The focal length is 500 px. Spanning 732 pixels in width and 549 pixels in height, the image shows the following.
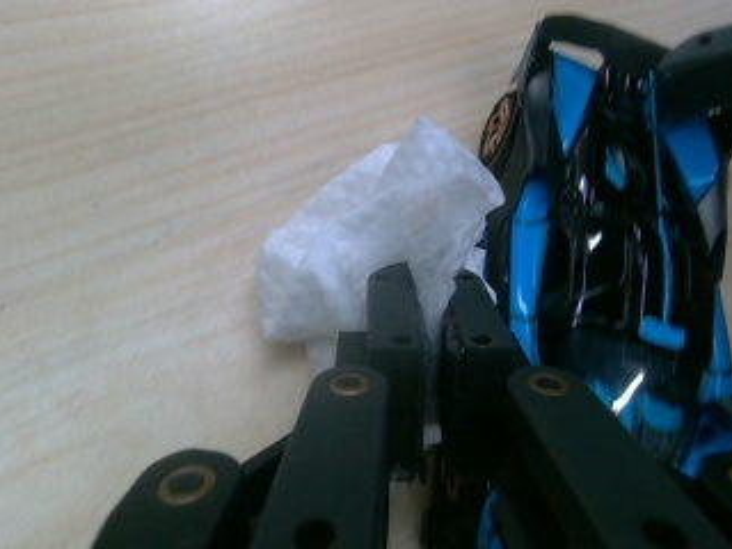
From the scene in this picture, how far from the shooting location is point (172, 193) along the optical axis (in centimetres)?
12.7

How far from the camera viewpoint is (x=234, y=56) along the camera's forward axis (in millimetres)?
144

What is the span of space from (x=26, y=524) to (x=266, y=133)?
0.344 ft

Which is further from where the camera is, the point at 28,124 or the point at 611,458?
the point at 28,124

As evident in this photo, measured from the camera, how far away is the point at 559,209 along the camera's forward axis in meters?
0.117

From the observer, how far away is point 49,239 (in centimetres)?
11.6

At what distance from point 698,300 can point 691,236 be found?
17mm

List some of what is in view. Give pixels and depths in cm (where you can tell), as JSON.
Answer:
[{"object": "crumpled white wipe", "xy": [367, 241]}, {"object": "car", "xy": [621, 264], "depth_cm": 11.0}]

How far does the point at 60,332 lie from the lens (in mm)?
110

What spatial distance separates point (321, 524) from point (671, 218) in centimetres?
11.0

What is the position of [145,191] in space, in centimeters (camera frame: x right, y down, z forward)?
(-5.5, -2.1, 12.5)

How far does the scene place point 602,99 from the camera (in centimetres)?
13.2

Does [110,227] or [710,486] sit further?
[110,227]

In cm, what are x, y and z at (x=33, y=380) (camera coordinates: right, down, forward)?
(-7.1, 2.3, 10.6)

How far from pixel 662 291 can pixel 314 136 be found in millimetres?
97

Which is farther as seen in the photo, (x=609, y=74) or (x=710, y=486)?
(x=609, y=74)

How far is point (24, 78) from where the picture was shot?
0.417 feet

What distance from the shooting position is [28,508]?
9.9 centimetres
